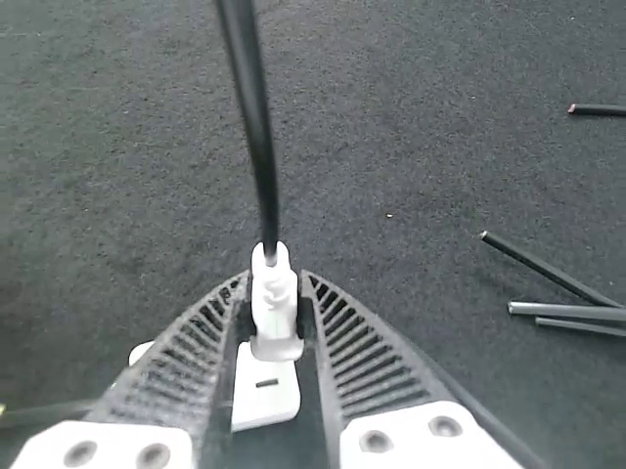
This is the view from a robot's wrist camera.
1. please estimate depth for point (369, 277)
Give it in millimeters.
172 millimeters
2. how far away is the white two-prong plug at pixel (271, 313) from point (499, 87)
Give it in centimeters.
19 centimeters
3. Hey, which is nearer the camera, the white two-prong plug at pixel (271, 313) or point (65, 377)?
the white two-prong plug at pixel (271, 313)
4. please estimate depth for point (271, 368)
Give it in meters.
0.14 meters
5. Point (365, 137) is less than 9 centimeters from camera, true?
no
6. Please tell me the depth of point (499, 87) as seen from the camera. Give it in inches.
9 inches
